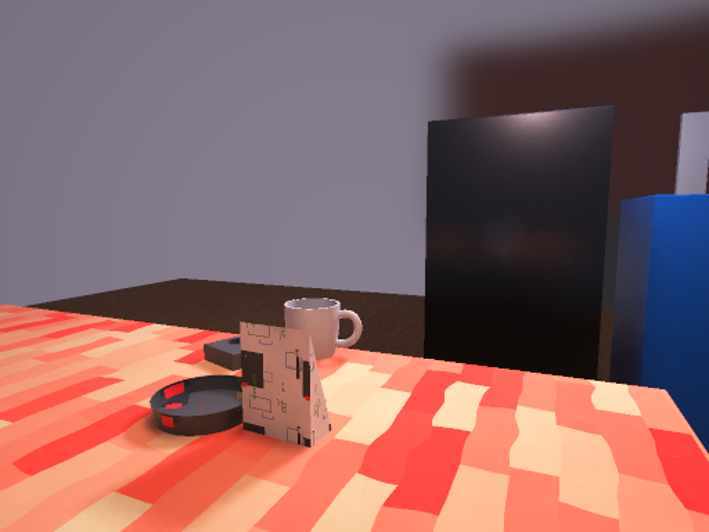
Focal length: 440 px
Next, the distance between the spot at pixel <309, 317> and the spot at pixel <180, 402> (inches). 6.9
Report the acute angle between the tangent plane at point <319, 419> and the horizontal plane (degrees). 90
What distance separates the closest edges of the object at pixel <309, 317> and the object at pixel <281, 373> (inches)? 5.7
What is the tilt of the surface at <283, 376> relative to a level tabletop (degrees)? 90
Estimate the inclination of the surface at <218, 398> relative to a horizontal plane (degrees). 0
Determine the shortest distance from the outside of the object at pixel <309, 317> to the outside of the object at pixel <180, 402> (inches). 4.4
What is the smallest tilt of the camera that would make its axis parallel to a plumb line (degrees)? 83
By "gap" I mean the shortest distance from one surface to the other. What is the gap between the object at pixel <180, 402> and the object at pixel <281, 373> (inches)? 0.2
